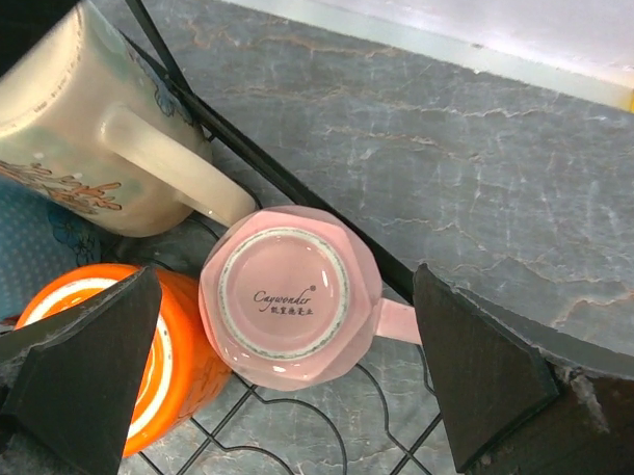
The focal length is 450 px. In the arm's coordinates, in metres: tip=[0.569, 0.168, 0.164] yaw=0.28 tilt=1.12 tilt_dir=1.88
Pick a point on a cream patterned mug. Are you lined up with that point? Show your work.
Cream patterned mug: pixel (79, 127)
Spot straight below the gripper: (287, 282)
Offset right in the image ≈ -0.076 m
Offset up in the image ≈ 0.056 m
Image right, in the arm's axes = (cos(yaw), sin(yaw)) = (cos(0.28), sin(0.28)) = (0.961, 0.276)
Image up, in the arm's axes = (-sin(yaw), cos(yaw)) = (-0.276, 0.961)
Move = offset right × image right + offset up × image up = -0.076 × (0.961, 0.276) + 0.056 × (-0.276, 0.961) = (-0.088, 0.033) m
Goal = tip + move = (0.569, 0.168) + (-0.088, 0.033) = (0.481, 0.201) m
Distance to move = √((-0.088)² + 0.033²) = 0.094 m
Lined up (within 0.02 m)? 0.094 ≥ 0.02, so no
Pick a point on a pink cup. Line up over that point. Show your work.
Pink cup: pixel (296, 313)
Spot straight below the gripper: (287, 282)
Offset right in the image ≈ 0.003 m
Offset up in the image ≈ -0.010 m
Image right, in the arm's axes = (cos(yaw), sin(yaw)) = (cos(0.28), sin(0.28)) = (0.961, 0.276)
Image up, in the arm's axes = (-sin(yaw), cos(yaw)) = (-0.276, 0.961)
Move = offset right × image right + offset up × image up = 0.003 × (0.961, 0.276) + (-0.010) × (-0.276, 0.961) = (0.006, -0.009) m
Goal = tip + move = (0.569, 0.168) + (0.006, -0.009) = (0.575, 0.159) m
Distance to move = √(0.006² + (-0.009)²) = 0.011 m
Lined up already (within 0.02 m)? 0.011 < 0.02, so yes
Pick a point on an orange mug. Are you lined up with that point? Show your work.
Orange mug: pixel (186, 375)
Spot straight below the gripper: (287, 282)
Offset right in the image ≈ -0.043 m
Offset up in the image ≈ -0.035 m
Image right, in the arm's axes = (cos(yaw), sin(yaw)) = (cos(0.28), sin(0.28)) = (0.961, 0.276)
Image up, in the arm's axes = (-sin(yaw), cos(yaw)) = (-0.276, 0.961)
Move = offset right × image right + offset up × image up = -0.043 × (0.961, 0.276) + (-0.035) × (-0.276, 0.961) = (-0.032, -0.046) m
Goal = tip + move = (0.569, 0.168) + (-0.032, -0.046) = (0.537, 0.122) m
Distance to move = √((-0.032)² + (-0.046)²) = 0.056 m
Lined up (within 0.02 m)? 0.056 ≥ 0.02, so no
